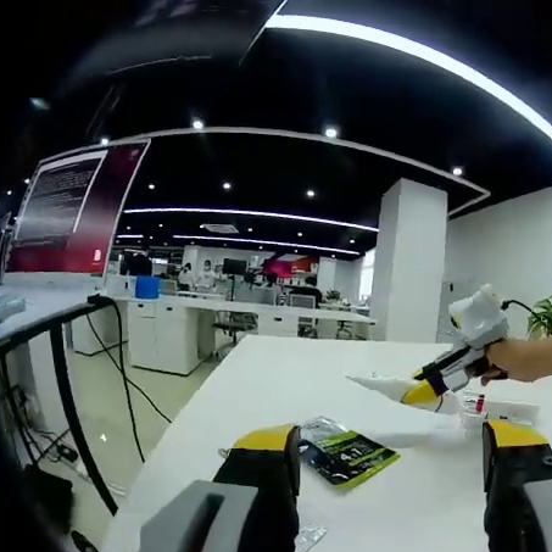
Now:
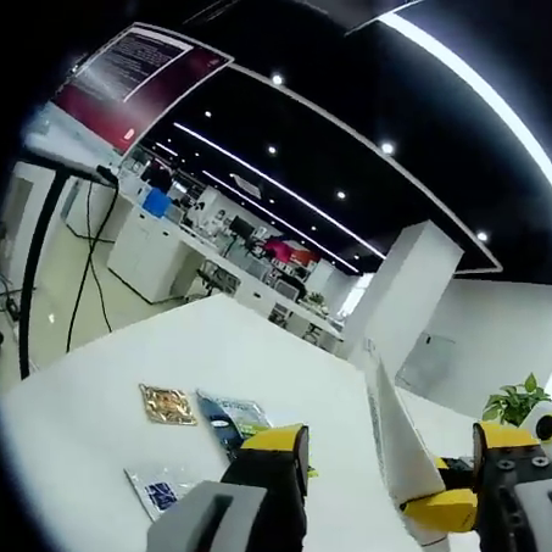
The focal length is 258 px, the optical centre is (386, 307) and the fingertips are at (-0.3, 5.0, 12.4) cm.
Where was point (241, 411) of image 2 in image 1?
[314, 430]
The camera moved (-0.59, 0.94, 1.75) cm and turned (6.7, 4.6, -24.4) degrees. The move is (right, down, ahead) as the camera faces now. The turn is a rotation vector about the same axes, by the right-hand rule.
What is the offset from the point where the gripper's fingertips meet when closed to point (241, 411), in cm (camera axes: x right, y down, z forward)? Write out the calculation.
Same point in image 1: (314, 430)
Lens distortion: too large to triangulate
Depth: about 28.3 cm
Right of the camera: about -19.1 cm
Down from the camera: about 13.8 cm
Offset = (right, down, depth) - fingertips = (-19.1, 13.8, 28.3) - (-0.3, 5.0, 12.4) = (-18.8, 8.8, 15.9) cm
Between the fingers? no
